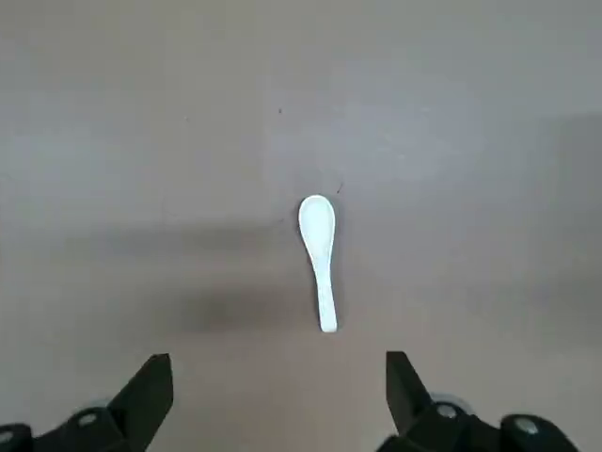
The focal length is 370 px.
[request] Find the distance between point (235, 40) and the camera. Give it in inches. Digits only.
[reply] 14.1
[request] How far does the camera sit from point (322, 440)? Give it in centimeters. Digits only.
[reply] 40.3
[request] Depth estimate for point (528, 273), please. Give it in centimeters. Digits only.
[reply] 38.0
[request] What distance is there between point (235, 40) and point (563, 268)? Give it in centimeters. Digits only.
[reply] 41.0
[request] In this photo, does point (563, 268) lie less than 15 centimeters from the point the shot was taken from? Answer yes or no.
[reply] no
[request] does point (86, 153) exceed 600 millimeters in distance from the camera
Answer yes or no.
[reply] no
